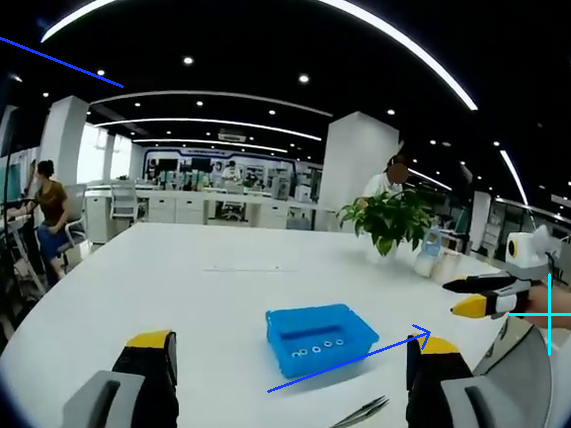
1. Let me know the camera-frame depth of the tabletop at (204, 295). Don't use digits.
Seventeen inches.
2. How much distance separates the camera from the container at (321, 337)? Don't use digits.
Thirteen inches.
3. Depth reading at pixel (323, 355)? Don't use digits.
Ten inches.
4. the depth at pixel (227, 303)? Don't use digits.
Seventeen inches.
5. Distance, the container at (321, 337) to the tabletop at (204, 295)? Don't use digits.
Eleven inches.
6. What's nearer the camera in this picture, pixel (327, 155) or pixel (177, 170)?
Pixel (327, 155).
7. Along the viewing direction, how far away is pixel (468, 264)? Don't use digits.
Thirty-seven inches.
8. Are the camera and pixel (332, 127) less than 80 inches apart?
No.
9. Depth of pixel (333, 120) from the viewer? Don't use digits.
One hundred forty-six inches.
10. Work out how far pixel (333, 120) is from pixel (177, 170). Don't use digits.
One hundred sixty-two inches.
